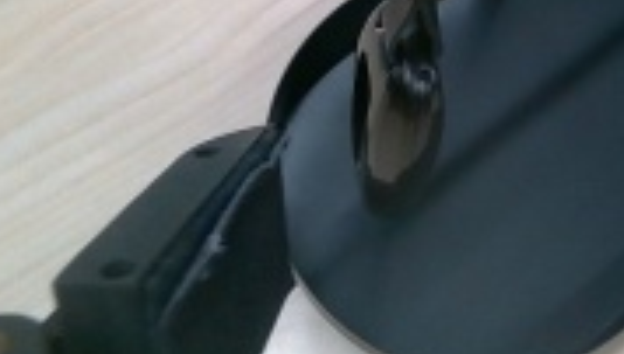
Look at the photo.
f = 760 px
(1) Camera-wise, the spot at pixel [148, 289] or the spot at pixel [527, 233], which is closer?
Solution: spot at pixel [148, 289]
(2) Which of the spot at pixel [85, 12] and the spot at pixel [145, 341] is at the greater distance from the camera?
Solution: spot at pixel [85, 12]
(3) Quick one: depth of the spot at pixel [110, 12] (centimeters)? Number only.
Solution: 31.8
(4) How far away does the spot at pixel [496, 22] sit from the point where this was shot (centimeters)? Number only.
Solution: 30.5
(5) How far away does the spot at pixel [608, 268] sit from the point where this was shot (centimeters)? Number only.
Solution: 27.1
(6) Estimate the true distance between the spot at pixel [145, 341] and the spot at pixel [148, 289]. In centimeters, please. Number only.
Solution: 0.5
